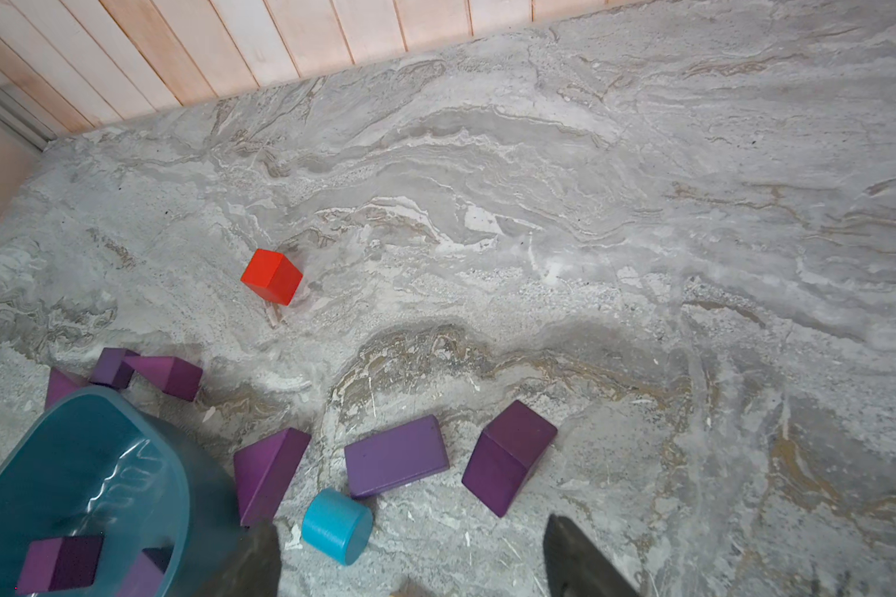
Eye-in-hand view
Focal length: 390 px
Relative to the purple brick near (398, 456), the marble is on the right in the image.
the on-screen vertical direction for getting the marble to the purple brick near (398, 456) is down
